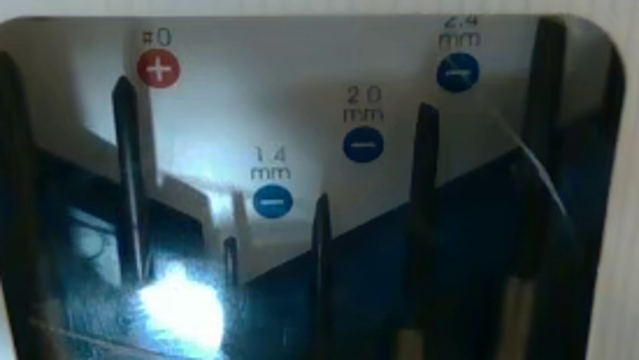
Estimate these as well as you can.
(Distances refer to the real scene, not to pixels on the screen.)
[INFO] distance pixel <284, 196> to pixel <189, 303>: 1.5 cm.
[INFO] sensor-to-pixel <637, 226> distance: 6.5 cm.
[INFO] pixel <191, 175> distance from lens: 6.9 cm.
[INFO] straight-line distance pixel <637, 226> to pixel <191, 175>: 3.9 cm.
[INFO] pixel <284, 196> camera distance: 7.0 cm.
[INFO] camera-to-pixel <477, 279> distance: 7.3 cm.
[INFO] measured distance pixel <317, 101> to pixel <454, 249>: 1.9 cm.
